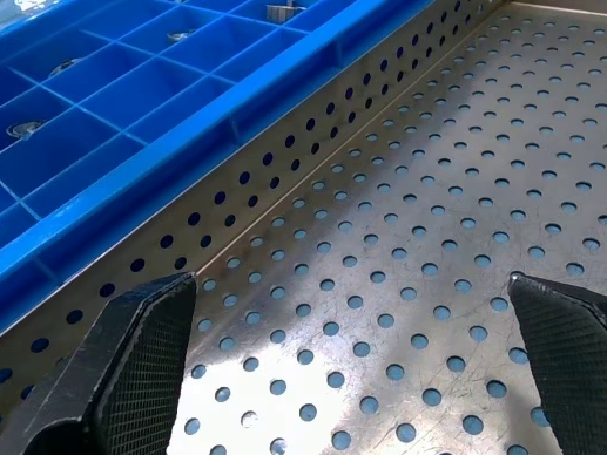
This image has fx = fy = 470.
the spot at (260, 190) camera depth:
21.6 centimetres
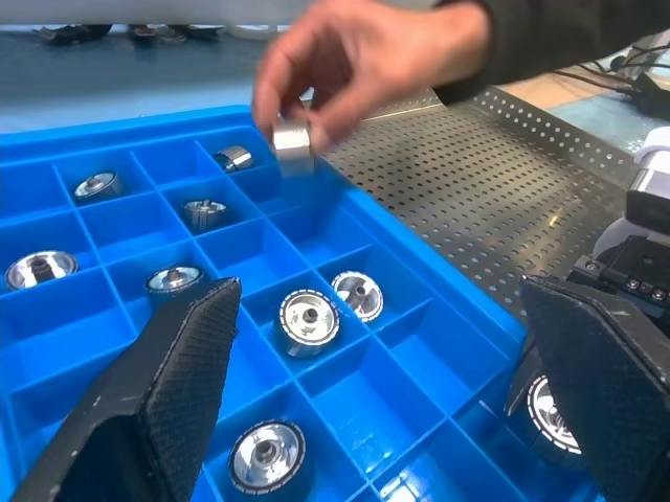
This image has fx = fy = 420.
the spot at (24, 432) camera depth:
15.4 centimetres
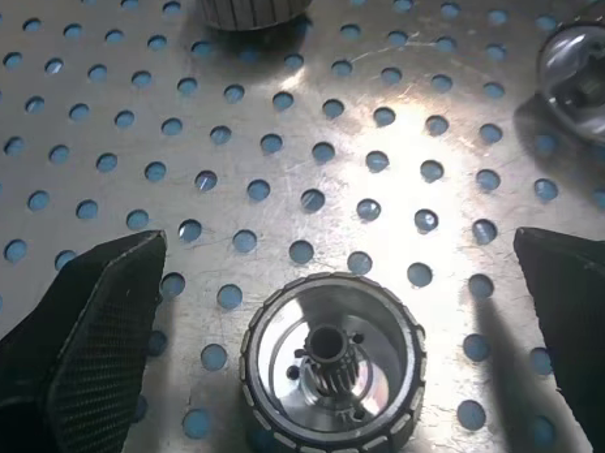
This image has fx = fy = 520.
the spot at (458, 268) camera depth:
12.7 centimetres
